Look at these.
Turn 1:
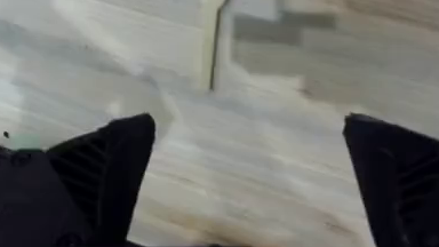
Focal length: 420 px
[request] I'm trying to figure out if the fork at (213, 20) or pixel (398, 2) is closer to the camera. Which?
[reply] pixel (398, 2)
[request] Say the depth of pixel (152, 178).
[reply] 438 millimeters
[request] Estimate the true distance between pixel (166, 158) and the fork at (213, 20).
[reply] 153 millimeters
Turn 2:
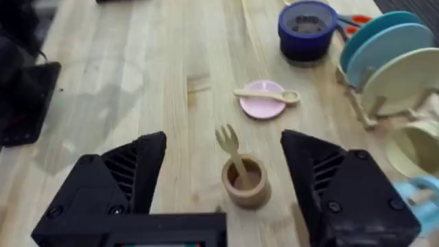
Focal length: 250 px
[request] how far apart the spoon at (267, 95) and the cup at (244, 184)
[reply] 160 millimeters
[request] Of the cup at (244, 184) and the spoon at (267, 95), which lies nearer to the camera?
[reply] the cup
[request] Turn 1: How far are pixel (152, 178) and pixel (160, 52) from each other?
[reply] 137 millimeters
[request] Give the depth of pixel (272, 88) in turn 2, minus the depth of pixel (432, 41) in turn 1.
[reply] 148 millimeters
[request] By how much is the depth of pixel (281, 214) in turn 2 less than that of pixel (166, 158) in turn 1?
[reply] 76 millimeters
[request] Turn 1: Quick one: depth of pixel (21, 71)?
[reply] 427 millimeters
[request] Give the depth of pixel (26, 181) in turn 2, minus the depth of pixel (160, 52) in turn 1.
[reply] 59 millimeters
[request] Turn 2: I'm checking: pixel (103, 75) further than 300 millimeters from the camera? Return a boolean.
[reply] true
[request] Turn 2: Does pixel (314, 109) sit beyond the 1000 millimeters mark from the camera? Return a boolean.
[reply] false
